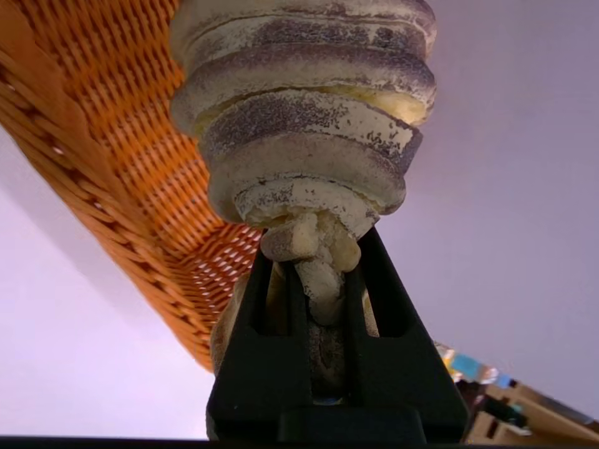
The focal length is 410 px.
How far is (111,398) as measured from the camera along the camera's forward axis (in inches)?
11.18

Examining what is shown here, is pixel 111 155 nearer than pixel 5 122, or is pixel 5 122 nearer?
pixel 5 122

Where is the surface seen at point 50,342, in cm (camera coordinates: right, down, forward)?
(-15.1, 7.1, 23.6)

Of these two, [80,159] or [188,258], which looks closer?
[80,159]

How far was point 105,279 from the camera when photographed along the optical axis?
254 millimetres

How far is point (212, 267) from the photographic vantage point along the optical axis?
0.277m

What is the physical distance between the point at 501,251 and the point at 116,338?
0.326 m

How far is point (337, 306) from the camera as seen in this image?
0.091m

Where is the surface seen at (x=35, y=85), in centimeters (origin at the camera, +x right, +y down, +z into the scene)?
(-8.3, -4.4, 12.2)

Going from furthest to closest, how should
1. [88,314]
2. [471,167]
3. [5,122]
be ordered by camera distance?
[471,167] → [88,314] → [5,122]

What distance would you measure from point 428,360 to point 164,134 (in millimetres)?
208

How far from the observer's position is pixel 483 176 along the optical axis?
0.323 metres

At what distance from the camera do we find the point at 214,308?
0.820 feet

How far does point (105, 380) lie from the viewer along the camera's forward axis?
0.276 m

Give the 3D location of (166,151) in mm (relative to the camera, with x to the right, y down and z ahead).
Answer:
(-81, -45, 242)

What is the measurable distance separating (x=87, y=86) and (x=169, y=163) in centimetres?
6.5

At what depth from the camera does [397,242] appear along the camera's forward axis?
15.71 inches

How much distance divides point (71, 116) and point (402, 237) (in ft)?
0.981

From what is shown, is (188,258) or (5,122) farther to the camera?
(188,258)

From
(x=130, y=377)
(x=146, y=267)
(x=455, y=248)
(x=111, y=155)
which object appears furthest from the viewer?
(x=455, y=248)

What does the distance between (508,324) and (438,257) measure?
11.1 centimetres

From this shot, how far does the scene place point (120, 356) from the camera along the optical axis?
0.917 feet

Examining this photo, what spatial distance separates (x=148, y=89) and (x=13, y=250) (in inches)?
4.45
